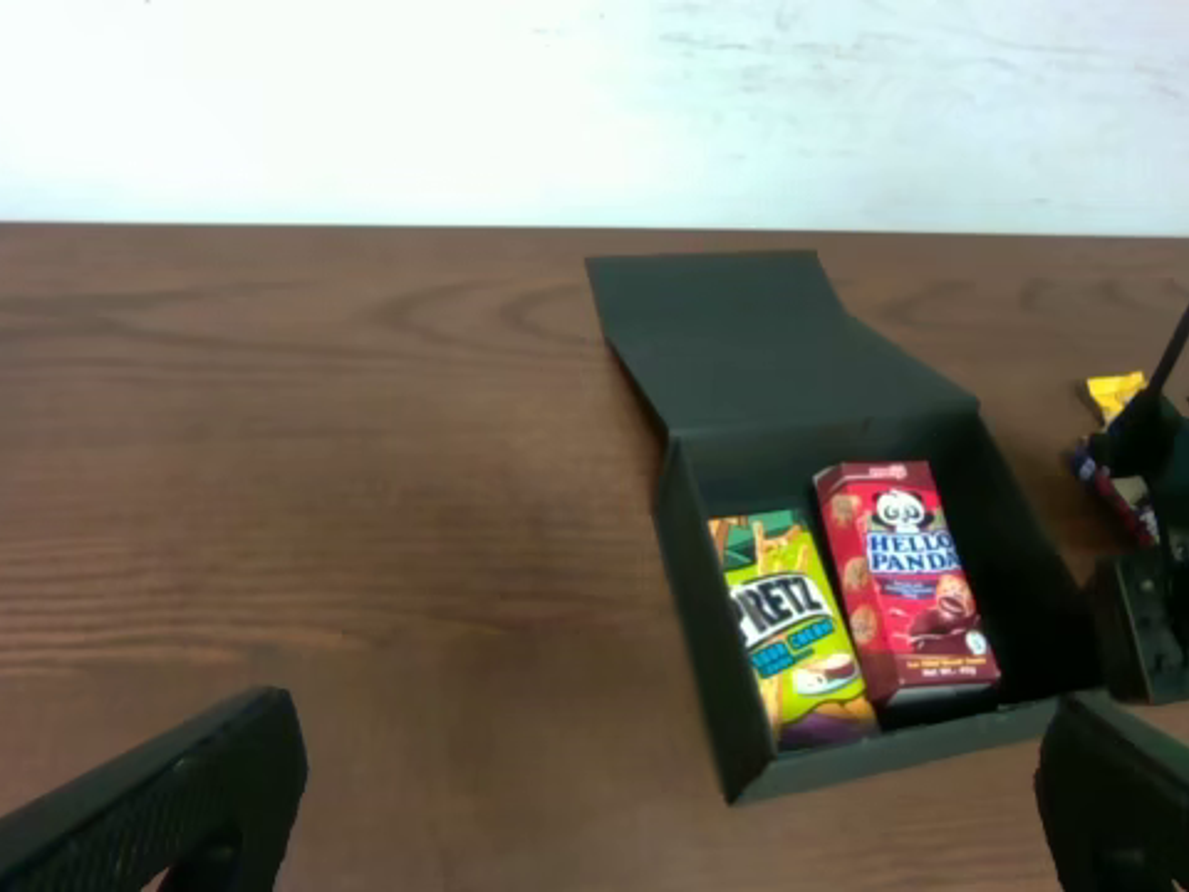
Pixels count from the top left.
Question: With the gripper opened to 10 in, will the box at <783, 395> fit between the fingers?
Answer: Yes

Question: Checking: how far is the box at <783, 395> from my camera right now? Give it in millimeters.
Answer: About 501 mm.

